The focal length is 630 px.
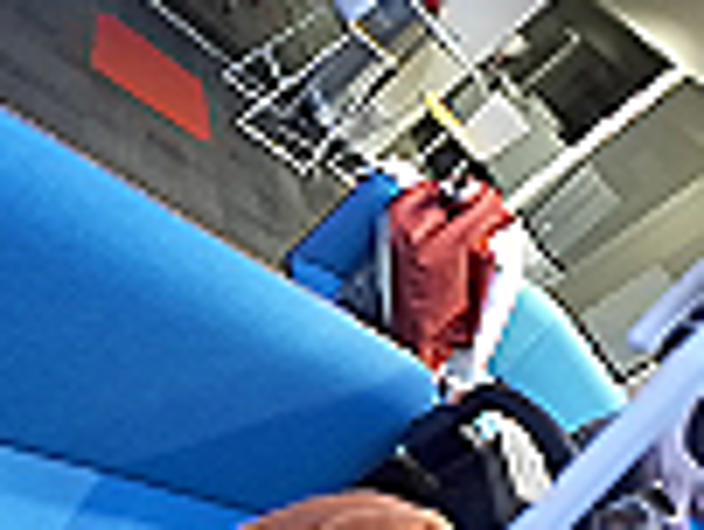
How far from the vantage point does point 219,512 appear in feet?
2.966

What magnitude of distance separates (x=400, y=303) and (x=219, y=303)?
0.972 m

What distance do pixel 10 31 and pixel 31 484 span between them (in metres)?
2.169

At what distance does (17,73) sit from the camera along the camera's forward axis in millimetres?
2192

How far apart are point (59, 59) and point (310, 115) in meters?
2.060

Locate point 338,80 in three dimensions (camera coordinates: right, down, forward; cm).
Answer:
(-9.1, -119.0, 410.1)

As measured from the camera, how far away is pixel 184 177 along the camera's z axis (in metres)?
2.582

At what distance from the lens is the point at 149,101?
9.206 feet

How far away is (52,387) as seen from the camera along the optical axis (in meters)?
0.699

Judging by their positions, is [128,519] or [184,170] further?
[184,170]

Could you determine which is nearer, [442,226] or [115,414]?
[115,414]

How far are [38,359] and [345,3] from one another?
10.066ft

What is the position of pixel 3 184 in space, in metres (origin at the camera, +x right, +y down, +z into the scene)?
(-0.326, -0.075, 0.581)

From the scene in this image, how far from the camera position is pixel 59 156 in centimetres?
61.9

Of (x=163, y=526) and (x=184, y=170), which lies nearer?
(x=163, y=526)

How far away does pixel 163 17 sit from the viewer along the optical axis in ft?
11.789

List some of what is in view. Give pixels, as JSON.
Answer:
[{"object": "white hanger hook", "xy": [700, 345]}]

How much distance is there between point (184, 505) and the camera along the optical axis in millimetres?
863
